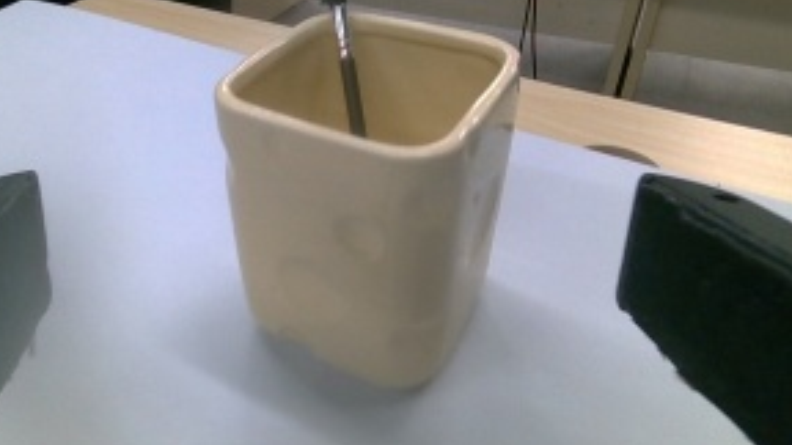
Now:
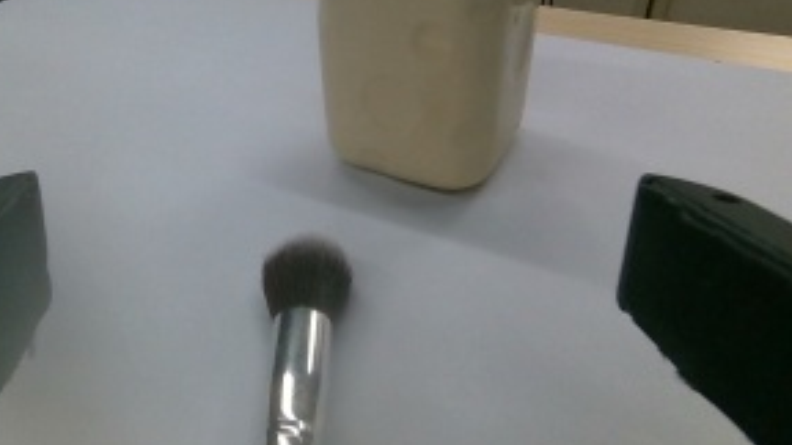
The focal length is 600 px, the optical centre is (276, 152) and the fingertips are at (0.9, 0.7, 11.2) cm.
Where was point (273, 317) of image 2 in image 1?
out of view
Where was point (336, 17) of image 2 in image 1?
[247, 187]
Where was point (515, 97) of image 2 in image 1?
[472, 278]
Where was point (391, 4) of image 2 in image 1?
[311, 186]
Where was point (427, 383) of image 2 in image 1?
out of view
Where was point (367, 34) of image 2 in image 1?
[282, 212]
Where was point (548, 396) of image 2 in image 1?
out of view
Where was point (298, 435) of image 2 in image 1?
out of view
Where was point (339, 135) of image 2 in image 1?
[257, 304]
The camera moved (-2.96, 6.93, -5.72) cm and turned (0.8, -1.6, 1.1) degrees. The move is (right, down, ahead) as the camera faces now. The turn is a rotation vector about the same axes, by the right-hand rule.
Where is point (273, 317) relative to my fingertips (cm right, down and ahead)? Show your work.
Match in image 1: out of view, so can't triangulate
Depth: about 21.5 cm
Right of the camera = (x - centre x) * depth / focal length = (273 - 276) * 21.5 / 600 = -0.1 cm
Down from the camera = (y - centre y) * depth / focal length = (317 - 152) * 21.5 / 600 = 5.9 cm
From the fingertips = (right, down, depth) - fingertips = (-0.1, 5.9, 21.5) - (0.9, 0.7, 11.2) = (-1.0, 5.2, 10.3) cm
Would closing now pinch that exact spot? no
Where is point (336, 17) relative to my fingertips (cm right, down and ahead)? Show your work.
Match in image 1: (247, 187)
Lens distortion: small
Corrected for the turn = (247, 187) rotated by (-0.8, 1.6, -1.1) degrees = (265, 196)
Disparity in y = 196 - 17 = 179 px
Pixels from centre = 196 - 152 = 44 px
Depth = (focal length * move down - pixels from centre * move ahead) / disparity = (600 * 6.93 - 44 * (-5.72)) / 179 = (4158 - (-251.68)) / 179 = 4409.68 / 179 = 24.6 cm
Right of the camera = (x - centre x) * depth / focal length = (336 - 276) * 24.6 / 600 = 2.5 cm
Down from the camera = (y - centre y) * depth / focal length = (17 - 152) * 24.6 / 600 = -5.5 cm
From the fingertips = (right, down, depth) - fingertips = (2.5, -5.5, 24.6) - (0.9, 0.7, 11.2) = (1.6, -6.2, 13.4) cm
Would closing now pinch that exact spot? no
